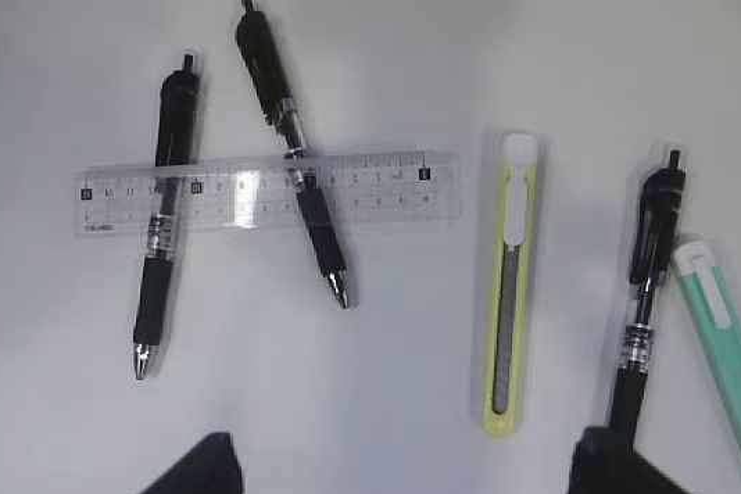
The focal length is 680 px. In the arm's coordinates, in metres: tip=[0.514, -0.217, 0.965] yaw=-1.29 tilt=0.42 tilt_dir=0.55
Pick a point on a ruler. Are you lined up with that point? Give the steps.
Ruler: at (242, 193)
Going straight down, the gripper lands at: (438, 356)
Offset right in the image: about -0.086 m
Offset up in the image: about 0.071 m
Image right, in the arm's axes = (cos(yaw), sin(yaw)) = (cos(-1.29), sin(-1.29)) = (0.277, -0.961)
Image up, in the arm's axes = (-sin(yaw), cos(yaw)) = (0.961, 0.277)
Move = offset right * image right + offset up * image up = -0.086 * (0.277, -0.961) + 0.071 * (0.961, 0.277) = (0.044, 0.102) m
New position = tip + move = (0.514, -0.217) + (0.044, 0.102) = (0.558, -0.115) m
Distance to move = sqrt(0.044^2 + 0.102^2) = 0.111 m
Lined up (within 0.02 m)? 0.111 >= 0.02, so no
